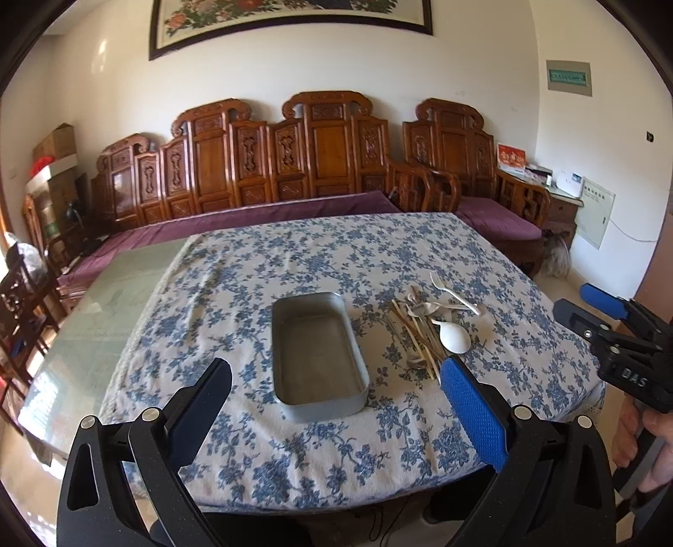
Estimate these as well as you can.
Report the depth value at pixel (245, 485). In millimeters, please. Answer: 234 mm
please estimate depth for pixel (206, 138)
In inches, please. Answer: 47.8 in
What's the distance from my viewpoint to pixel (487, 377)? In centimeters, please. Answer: 35.0 cm
